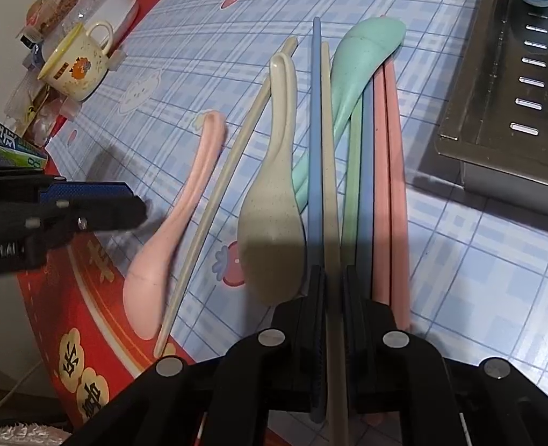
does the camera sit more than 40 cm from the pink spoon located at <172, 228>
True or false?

False

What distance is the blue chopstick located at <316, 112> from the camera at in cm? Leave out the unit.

16.7

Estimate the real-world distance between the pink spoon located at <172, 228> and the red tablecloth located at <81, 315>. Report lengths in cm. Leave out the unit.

13.0

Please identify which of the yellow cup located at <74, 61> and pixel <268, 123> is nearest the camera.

pixel <268, 123>

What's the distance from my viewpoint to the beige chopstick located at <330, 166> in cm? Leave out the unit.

15.2

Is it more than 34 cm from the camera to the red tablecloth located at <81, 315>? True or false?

False

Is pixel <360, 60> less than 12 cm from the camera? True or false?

False

